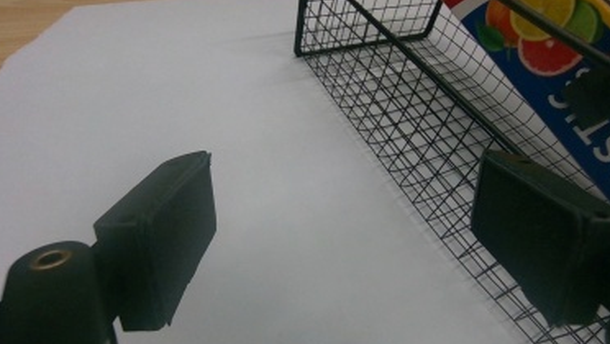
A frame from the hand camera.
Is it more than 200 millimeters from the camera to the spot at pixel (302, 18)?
yes
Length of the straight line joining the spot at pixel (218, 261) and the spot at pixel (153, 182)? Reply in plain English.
distance from the spot at pixel (218, 261) to the spot at pixel (153, 182) is roughly 99 millimeters
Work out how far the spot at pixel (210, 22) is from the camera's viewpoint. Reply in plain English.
As far as I can tell, the spot at pixel (210, 22) is 321 millimeters from the camera.
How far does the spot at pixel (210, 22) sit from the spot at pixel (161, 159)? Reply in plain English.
As the crow flies, the spot at pixel (161, 159) to the spot at pixel (210, 22) is 167 millimeters.
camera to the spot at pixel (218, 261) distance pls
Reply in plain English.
The spot at pixel (218, 261) appears at a camera distance of 175 millimeters.
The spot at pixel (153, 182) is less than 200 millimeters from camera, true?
yes
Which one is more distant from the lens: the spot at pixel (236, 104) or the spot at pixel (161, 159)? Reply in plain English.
Of the spot at pixel (236, 104) and the spot at pixel (161, 159), the one farther from the camera is the spot at pixel (236, 104).
